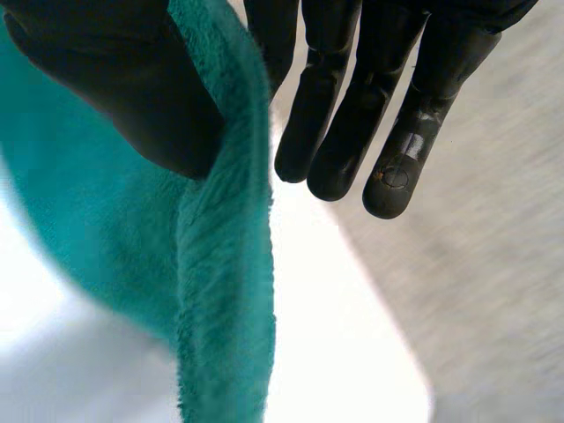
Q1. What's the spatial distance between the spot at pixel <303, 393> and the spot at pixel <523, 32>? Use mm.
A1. 613 mm.

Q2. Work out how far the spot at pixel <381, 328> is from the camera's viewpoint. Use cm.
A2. 66.6 cm.

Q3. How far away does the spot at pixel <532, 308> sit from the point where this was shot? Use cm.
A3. 56.7 cm.

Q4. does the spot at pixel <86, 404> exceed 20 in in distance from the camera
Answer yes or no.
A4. No.

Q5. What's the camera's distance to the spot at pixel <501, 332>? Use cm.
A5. 59.6 cm.

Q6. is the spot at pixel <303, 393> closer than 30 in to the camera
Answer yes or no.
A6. Yes.

